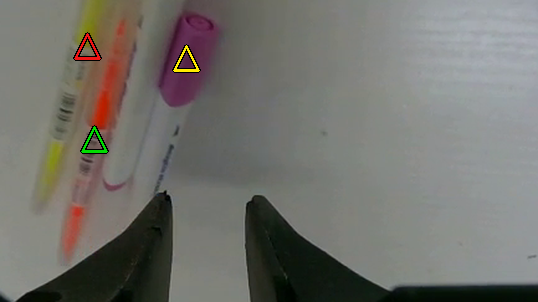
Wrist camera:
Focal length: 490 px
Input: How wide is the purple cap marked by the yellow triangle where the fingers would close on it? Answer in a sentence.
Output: The purple cap marked by the yellow triangle is approximately 1.4cm in width.
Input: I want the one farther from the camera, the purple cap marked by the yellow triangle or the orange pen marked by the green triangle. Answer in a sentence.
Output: Given the purple cap marked by the yellow triangle and the orange pen marked by the green triangle, the farther one from the lens is the orange pen.
